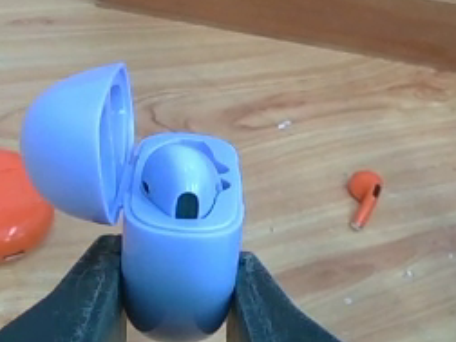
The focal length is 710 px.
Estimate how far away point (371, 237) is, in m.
0.339
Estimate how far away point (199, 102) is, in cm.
36.5
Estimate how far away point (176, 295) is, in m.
0.116
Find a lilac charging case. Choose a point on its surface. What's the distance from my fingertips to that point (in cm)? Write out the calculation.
Where the fingertips would meet: pixel (177, 262), depth ≈ 14.9 cm
Lilac charging case: pixel (172, 187), depth ≈ 11.5 cm
Forward = object depth - fingertip depth = 11.5 - 14.9 = -3.4 cm
Right of the fingertips ≈ -0.1 cm
Down from the fingertips ≈ -1.6 cm
Straight-line distance = √(forward² + right² + down²) = √((-3.4)² + (-0.1)² + (-1.6)²) = 3.8 cm
